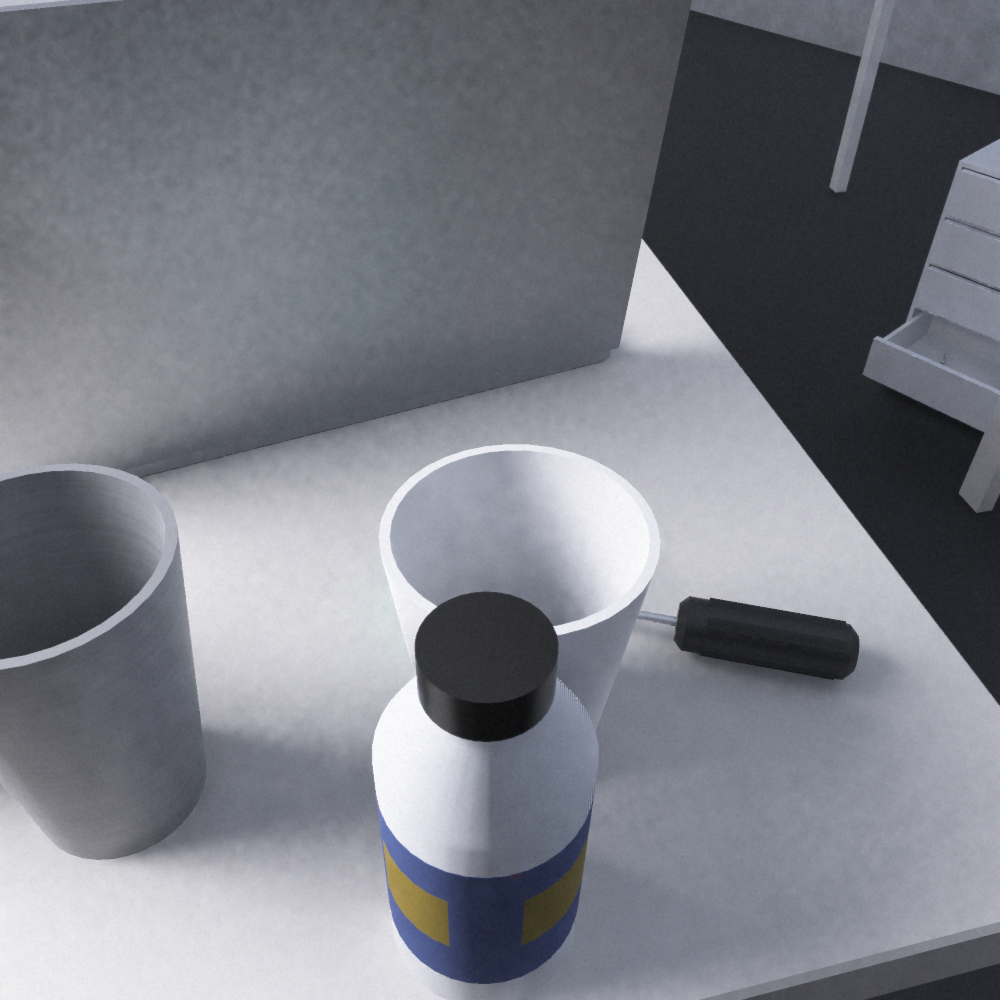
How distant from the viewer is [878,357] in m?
1.785

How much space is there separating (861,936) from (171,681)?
205mm

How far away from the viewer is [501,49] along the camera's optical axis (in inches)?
13.69

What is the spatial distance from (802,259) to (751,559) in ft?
7.143

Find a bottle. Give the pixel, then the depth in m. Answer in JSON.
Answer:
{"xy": [484, 801], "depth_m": 0.205}

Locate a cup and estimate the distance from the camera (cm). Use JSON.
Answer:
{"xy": [109, 685], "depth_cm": 23.6}

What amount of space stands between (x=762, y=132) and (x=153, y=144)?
3.009 metres

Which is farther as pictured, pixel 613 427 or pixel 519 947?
pixel 613 427

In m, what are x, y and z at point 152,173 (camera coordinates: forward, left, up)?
(0.327, 0.116, 0.109)

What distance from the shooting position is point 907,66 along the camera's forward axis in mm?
3469

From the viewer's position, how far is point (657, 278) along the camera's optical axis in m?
0.562

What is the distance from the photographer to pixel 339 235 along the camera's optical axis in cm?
37.5

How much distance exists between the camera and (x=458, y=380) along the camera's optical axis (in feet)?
1.506

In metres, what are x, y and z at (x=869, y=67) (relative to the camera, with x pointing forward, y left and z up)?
(2.456, -0.928, 1.087)

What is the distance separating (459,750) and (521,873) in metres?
0.036

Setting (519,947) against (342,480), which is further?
(342,480)

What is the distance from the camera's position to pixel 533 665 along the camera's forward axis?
19.9 centimetres

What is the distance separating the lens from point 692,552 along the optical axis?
1.289 ft

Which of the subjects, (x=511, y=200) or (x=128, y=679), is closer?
(x=128, y=679)
